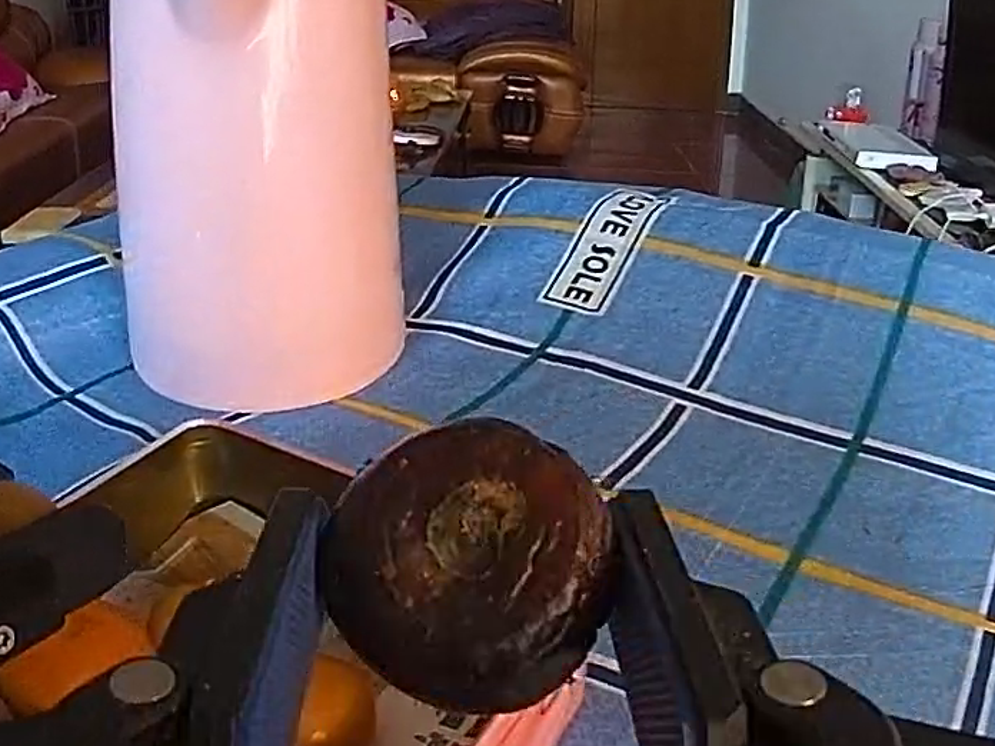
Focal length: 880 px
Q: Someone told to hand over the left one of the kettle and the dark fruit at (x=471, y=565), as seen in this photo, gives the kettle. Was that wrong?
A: No
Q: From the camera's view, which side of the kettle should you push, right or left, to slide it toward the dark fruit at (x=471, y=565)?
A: Left
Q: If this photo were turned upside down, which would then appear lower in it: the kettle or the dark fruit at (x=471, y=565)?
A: The kettle
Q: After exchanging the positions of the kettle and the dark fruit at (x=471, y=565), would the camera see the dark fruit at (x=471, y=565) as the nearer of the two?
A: No
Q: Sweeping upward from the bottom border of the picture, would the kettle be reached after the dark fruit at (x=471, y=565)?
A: Yes
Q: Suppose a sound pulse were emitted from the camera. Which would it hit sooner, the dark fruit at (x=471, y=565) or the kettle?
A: The dark fruit
